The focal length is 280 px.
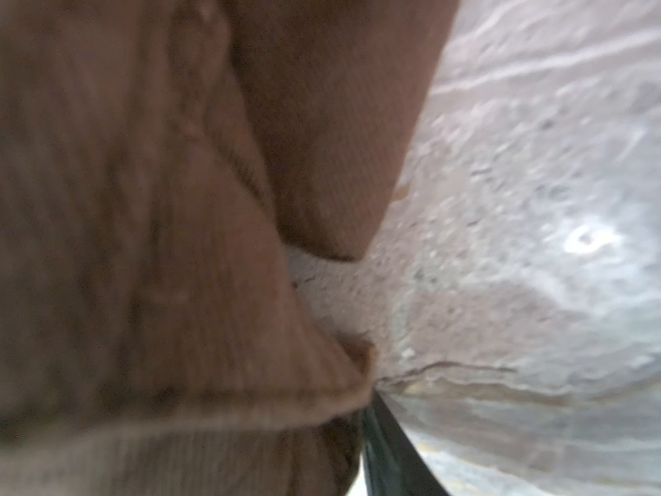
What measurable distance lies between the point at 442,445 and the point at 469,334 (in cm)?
3.9

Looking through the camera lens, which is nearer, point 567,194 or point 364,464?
point 567,194

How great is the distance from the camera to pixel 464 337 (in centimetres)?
8.2

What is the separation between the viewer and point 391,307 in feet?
0.284

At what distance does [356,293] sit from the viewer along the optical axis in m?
0.089

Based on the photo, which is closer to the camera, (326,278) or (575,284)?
(575,284)

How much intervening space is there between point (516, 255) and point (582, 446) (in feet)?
0.167

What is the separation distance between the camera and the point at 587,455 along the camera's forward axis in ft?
0.263

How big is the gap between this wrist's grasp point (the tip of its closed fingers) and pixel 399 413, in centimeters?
3.4

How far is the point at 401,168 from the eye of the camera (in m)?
0.072

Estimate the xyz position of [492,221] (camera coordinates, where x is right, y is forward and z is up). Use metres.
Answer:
(0.038, 0.071, 0.006)

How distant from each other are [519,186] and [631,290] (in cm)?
3.0

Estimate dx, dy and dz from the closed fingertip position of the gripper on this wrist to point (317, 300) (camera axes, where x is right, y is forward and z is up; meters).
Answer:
(0.007, 0.000, 0.032)

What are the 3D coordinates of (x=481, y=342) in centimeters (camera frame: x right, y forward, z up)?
(4.0, 8.0, -2.4)

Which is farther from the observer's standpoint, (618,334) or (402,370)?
(402,370)

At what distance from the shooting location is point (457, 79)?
0.065 m

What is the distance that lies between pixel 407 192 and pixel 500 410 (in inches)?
2.49

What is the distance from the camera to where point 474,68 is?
0.208 feet

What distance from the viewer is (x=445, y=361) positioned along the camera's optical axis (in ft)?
0.281

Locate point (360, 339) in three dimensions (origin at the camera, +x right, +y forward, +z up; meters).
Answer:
(0.009, 0.094, -0.028)

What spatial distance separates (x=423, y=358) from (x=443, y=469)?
0.039 meters

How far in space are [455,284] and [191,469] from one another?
72mm

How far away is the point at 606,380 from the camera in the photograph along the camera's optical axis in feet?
0.241
